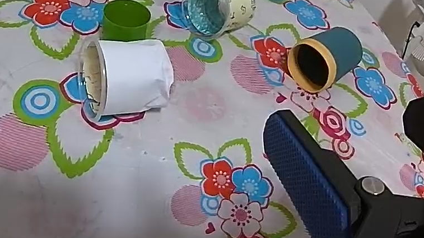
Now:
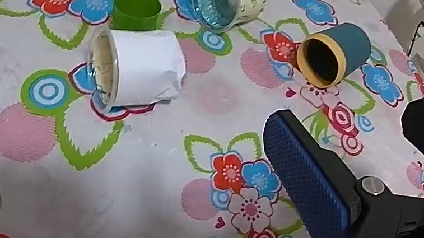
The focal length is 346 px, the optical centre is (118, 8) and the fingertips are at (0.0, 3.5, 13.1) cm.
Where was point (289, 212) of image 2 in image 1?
[280, 217]
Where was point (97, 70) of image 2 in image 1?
[88, 79]
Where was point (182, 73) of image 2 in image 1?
[170, 81]
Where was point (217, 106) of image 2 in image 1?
[207, 113]
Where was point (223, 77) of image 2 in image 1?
[213, 84]
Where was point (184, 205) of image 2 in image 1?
[174, 211]
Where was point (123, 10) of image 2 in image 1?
[113, 19]
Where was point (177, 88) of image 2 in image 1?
[165, 96]
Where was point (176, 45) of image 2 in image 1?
[164, 53]
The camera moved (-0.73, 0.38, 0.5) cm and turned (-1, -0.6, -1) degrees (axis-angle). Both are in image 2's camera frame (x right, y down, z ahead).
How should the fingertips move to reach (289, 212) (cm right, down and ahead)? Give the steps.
In image 1: (280, 217)
Lens distortion: too large to triangulate
Depth: about 22.7 cm
Right of the camera: about 14.4 cm
Down from the camera: about 17.2 cm
Offset = (right, down, depth) - fingertips = (14.4, 17.2, 22.7) - (0.0, 3.5, 13.1) = (14.4, 13.7, 9.6) cm
Between the fingers? no
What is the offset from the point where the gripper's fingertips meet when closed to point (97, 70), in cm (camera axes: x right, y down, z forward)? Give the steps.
In image 1: (88, 79)
Lens distortion: small
Without the rotation = (88, 79) rotated by (1, 0.6, 1) degrees = (91, 72)
Disparity in x = 91 - 97 = -6 px, too small to triangulate
Depth: about 32.1 cm
Right of the camera = (x - centre x) * depth / focal length = (97 - 118) * 32.1 / 346 = -1.9 cm
Down from the camera = (y - centre y) * depth / focal length = (70 - 8) * 32.1 / 346 = 5.8 cm
Offset = (right, down, depth) - fingertips = (-1.9, 5.8, 32.1) - (0.0, 3.5, 13.1) = (-1.9, 2.3, 19.0) cm
Between the fingers? no
